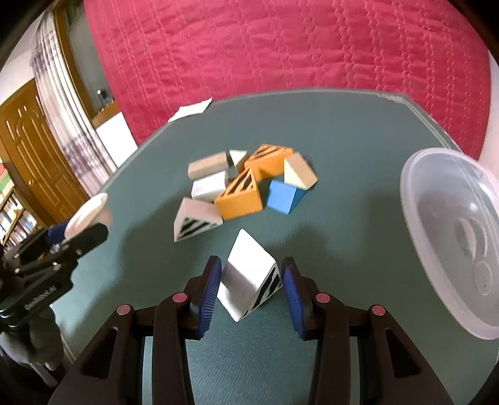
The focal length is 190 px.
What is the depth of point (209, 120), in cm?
43.8
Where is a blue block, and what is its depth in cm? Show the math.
Position in the image: (283, 197)
Edge pixels: (268, 191), (297, 203)
Span in pixels = √((297 − 268)² + (203 − 191)²) = 31 px
True span ≈ 3.0 cm
Distance from the camera = focal length × true span ÷ span in pixels = 190 × 3.0 ÷ 31 = 18.4 cm
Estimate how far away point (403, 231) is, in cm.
12.9
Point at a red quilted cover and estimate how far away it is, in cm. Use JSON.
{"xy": [167, 55], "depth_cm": 47.5}
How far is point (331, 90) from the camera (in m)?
0.41
